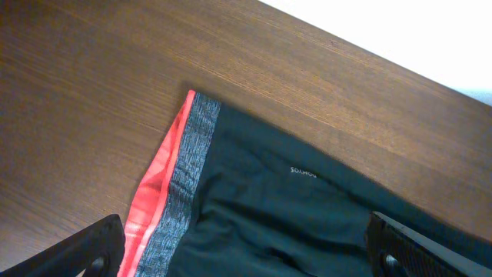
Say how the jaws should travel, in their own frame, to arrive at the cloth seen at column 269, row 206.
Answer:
Right: 3.0 centimetres; down: 15.7 centimetres; forward: 19.0 centimetres
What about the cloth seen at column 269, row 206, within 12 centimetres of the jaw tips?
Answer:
No
